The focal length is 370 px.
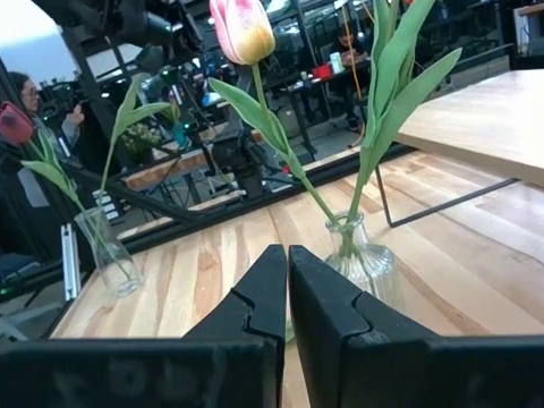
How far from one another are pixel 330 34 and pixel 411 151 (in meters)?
4.111

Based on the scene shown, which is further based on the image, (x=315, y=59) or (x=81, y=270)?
(x=315, y=59)

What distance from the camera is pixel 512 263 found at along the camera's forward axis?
365 millimetres

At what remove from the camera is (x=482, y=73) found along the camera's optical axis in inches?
173.42

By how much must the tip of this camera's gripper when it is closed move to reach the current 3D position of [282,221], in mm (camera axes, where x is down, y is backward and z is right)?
(13, -537, 12)

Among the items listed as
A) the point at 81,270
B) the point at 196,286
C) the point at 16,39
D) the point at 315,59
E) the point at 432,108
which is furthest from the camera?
the point at 315,59

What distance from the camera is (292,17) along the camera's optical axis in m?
4.303

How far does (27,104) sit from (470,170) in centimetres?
74.2

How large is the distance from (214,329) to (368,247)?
251 mm

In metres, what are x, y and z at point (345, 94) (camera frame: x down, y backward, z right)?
(-1.281, -4.319, 0.853)

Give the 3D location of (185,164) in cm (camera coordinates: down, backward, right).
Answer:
(-18.1, -168.3, -40.0)

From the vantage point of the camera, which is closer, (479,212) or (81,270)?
(479,212)

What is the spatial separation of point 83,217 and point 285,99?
4.296 meters

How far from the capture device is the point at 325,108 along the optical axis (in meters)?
4.387

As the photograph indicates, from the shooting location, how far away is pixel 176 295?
1.718 ft

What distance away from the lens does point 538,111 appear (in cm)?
29.9

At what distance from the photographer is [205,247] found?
651 millimetres

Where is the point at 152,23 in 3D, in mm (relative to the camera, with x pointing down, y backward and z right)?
(-270, -537, -179)

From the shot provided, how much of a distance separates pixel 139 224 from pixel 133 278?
1.036ft

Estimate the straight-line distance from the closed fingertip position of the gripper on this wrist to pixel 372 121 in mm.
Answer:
164

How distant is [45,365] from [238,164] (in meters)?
0.698

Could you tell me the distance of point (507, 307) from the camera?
0.318 meters

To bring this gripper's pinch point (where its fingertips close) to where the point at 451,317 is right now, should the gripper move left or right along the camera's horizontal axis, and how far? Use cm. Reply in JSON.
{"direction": "right", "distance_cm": 15.0}

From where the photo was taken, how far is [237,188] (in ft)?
2.590

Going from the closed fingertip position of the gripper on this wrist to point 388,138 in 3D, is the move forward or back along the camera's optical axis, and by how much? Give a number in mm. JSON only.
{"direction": "forward", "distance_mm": 141}

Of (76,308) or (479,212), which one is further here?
(76,308)

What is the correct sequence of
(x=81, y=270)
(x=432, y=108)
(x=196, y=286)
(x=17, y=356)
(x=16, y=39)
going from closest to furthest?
(x=17, y=356) < (x=432, y=108) < (x=196, y=286) < (x=81, y=270) < (x=16, y=39)
